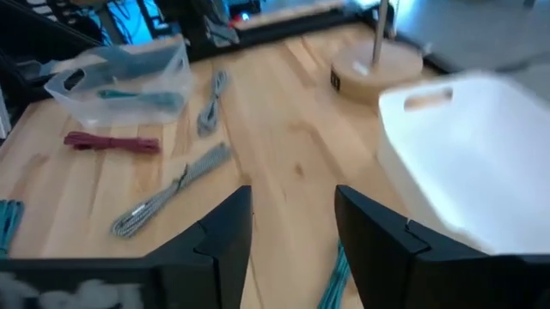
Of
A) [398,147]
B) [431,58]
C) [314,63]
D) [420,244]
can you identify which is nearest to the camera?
[420,244]

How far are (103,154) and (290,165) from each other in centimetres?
28.3

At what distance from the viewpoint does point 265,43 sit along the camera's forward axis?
609 mm

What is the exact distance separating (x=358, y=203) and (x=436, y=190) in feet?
0.861

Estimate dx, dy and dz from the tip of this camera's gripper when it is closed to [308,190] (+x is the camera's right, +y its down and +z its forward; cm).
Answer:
(2.9, 2.5, 21.5)

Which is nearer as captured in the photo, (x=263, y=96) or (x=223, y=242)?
(x=223, y=242)

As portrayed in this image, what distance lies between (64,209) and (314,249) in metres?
0.313

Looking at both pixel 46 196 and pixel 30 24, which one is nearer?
pixel 46 196

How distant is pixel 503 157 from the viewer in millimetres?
307

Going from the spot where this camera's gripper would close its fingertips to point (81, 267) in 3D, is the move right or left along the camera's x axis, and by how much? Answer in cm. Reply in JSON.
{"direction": "left", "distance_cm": 3.4}

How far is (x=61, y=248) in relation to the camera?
1.013ft

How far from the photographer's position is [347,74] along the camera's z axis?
16.77 inches

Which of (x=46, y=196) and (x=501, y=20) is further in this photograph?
(x=501, y=20)

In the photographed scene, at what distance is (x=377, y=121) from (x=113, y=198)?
0.366 meters

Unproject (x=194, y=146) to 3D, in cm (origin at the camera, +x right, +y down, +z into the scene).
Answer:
(-11.4, -0.9, 40.3)

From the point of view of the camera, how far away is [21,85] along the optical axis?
1.742 ft

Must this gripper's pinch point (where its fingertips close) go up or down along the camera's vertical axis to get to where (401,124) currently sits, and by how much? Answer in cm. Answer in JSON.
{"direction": "up", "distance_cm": 5.2}

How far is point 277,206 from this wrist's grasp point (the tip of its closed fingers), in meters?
0.209

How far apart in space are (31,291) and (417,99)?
0.358m

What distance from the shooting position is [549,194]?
0.261m

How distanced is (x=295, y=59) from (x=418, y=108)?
0.948 ft

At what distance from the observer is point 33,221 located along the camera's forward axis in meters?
0.341

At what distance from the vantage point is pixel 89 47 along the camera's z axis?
1.712 feet

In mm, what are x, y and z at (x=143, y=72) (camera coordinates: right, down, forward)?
(-268, -166, 576)

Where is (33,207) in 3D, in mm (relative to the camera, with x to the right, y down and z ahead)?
(-310, 71, 357)

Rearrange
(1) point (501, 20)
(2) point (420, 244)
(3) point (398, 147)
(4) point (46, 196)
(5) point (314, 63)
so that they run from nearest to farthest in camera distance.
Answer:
(2) point (420, 244) < (3) point (398, 147) < (4) point (46, 196) < (5) point (314, 63) < (1) point (501, 20)

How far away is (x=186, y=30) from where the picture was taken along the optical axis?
0.562 meters
